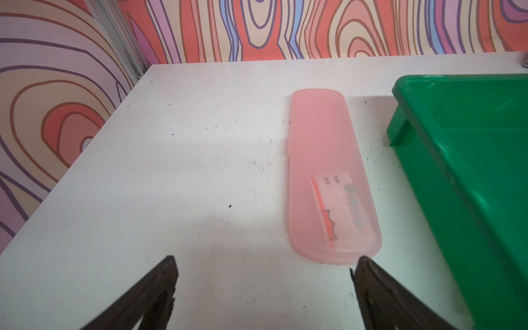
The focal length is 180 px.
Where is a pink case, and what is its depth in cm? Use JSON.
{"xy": [334, 233], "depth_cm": 14.9}
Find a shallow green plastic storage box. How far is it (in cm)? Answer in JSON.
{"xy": [479, 197], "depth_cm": 11.3}
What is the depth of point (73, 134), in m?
0.29
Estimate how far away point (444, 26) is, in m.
0.35
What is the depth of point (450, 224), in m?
0.14
